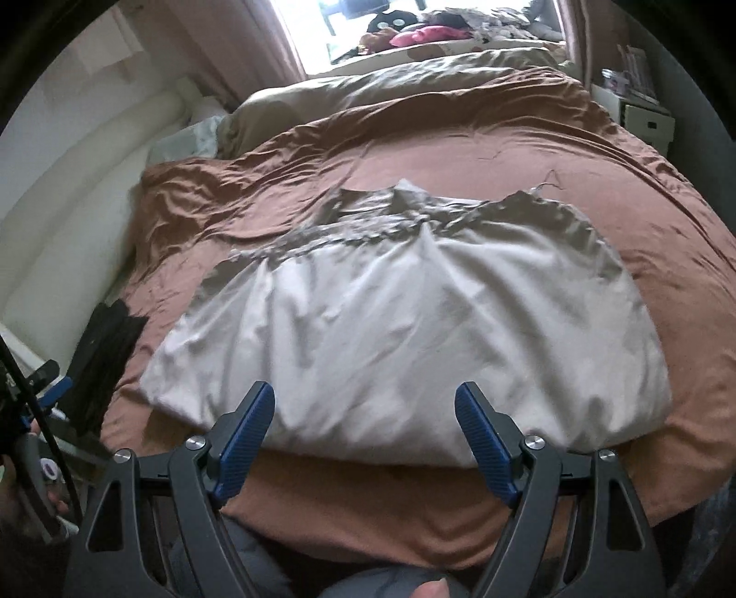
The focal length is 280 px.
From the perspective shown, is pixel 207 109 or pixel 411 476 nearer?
pixel 411 476

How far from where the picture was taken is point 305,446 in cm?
25.8

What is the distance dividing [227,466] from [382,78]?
43.77 inches

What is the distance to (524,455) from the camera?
0.068m

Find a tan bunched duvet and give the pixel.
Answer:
[414,77]

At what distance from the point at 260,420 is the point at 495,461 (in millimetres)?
83

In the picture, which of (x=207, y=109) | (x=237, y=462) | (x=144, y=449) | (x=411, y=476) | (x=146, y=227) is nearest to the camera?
(x=237, y=462)

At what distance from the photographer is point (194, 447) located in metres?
0.068

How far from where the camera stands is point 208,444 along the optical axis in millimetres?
70

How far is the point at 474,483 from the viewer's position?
0.674ft

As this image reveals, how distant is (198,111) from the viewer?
1.160 metres

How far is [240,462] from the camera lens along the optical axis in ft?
0.245

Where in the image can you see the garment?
(391, 331)

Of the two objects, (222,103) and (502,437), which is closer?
(502,437)

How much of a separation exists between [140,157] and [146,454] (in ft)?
4.334

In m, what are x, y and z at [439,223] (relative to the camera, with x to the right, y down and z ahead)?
(0.101, -0.115, 0.369)

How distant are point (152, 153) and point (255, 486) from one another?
4.923ft

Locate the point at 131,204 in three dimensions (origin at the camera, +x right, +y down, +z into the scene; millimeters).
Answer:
(-973, -434, 847)

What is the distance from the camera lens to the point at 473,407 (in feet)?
0.312
